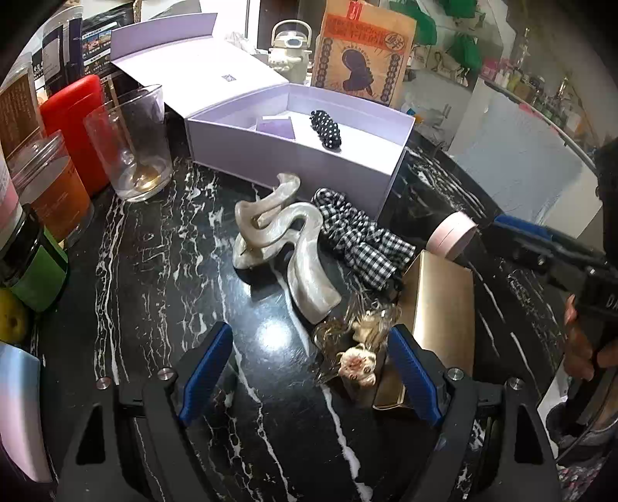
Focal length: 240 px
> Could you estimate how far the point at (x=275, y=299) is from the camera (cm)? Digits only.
15.7
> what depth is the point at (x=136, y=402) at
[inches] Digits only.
2.1
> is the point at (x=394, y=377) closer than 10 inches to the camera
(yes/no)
Yes
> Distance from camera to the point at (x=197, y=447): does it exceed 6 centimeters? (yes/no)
Yes
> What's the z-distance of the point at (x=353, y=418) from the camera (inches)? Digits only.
4.5
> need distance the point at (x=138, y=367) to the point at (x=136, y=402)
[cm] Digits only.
8.4
